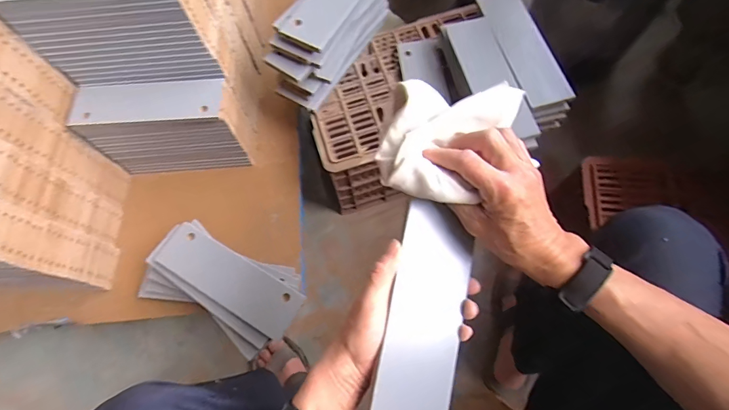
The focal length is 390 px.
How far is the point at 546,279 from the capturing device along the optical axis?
0.353 metres

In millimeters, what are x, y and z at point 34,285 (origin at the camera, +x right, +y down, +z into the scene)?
(-623, 152, 739)

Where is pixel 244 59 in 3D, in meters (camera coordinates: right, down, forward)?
(-0.254, -0.309, 0.825)

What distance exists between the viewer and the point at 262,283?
0.655m

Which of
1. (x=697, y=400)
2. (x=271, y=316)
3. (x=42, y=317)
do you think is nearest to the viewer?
(x=697, y=400)

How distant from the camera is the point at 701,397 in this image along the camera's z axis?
12.09 inches

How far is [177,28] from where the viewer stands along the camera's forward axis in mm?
607

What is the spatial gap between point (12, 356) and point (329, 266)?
668 mm

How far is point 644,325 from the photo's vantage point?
0.326m

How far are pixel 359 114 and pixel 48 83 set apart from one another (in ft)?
1.732

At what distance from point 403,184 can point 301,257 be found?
47.4cm

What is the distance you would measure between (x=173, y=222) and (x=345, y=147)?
1.298 ft

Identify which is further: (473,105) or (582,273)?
(473,105)

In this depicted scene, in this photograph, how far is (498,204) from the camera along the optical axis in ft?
1.105

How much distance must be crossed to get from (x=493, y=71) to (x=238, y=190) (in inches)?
22.43

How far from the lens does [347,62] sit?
743 millimetres

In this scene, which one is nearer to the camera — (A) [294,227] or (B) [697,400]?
(B) [697,400]

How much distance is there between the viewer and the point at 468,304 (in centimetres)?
39.3

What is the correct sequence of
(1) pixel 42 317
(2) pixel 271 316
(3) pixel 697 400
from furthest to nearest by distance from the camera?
(1) pixel 42 317 → (2) pixel 271 316 → (3) pixel 697 400

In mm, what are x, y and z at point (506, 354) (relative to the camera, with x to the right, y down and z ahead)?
(262, 275, 711)

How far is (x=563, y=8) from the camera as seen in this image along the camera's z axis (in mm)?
834

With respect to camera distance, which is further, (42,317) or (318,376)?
(42,317)

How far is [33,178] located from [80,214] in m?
0.110
